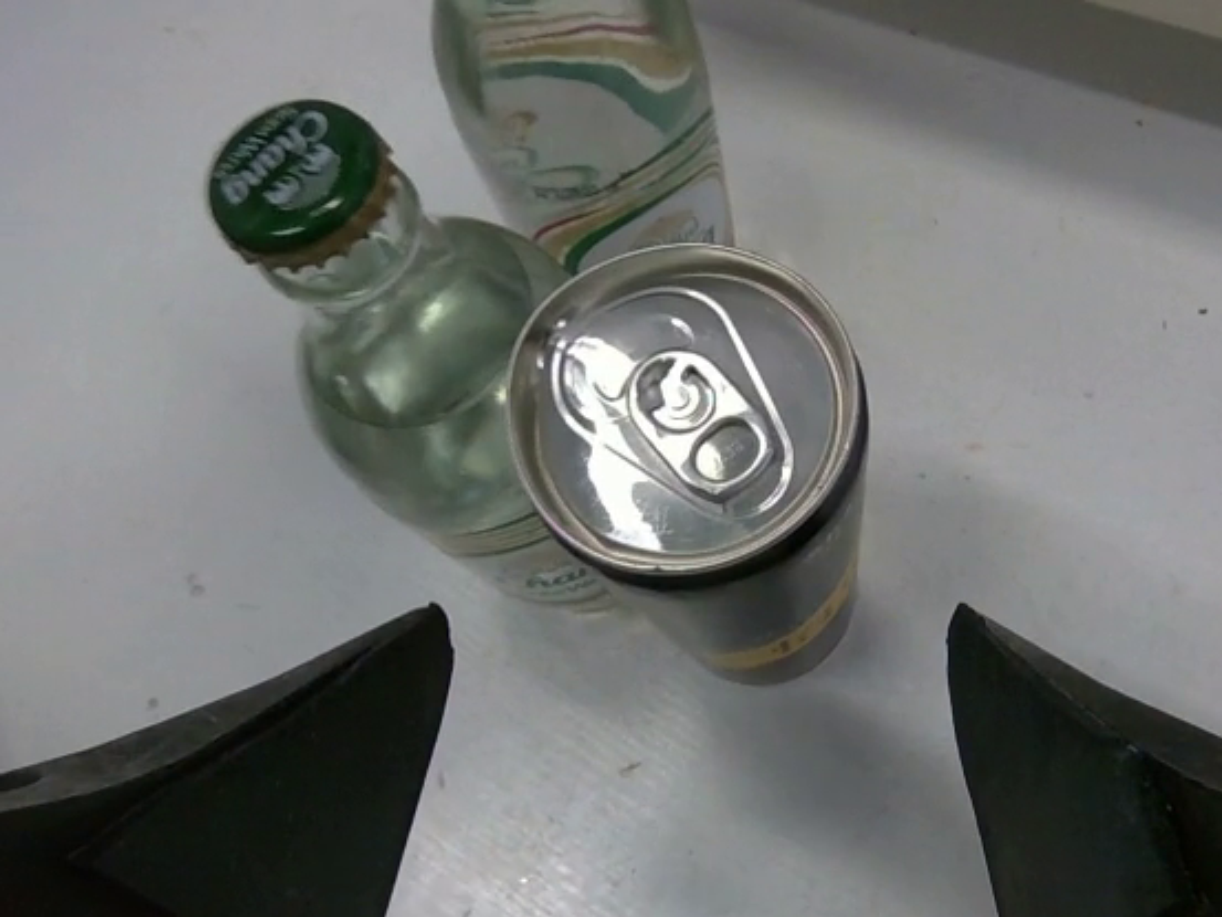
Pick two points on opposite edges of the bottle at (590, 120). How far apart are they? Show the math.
Physical span ≈ 6.2 cm
Endpoints: (465, 142), (711, 99)
Span in the image = sqrt((711 - 465)^2 + (142 - 99)^2) = 250 px
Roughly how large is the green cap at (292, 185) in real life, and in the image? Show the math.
Physical span ≈ 2.6 cm
Endpoints: (216, 224), (380, 142)
Span in the image = sqrt((380 - 216)^2 + (224 - 142)^2) = 183 px
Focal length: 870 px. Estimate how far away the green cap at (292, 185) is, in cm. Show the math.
Depth = focal length * physical span / span in the image = 870 * 2.6 / 183 = 12.4 cm
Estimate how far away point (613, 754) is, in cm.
25.8
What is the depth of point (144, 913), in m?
0.074
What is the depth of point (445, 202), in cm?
33.2
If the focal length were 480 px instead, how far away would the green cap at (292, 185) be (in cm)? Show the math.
Depth = focal length * physical span / span in the image = 480 * 2.6 / 183 = 6.8 cm
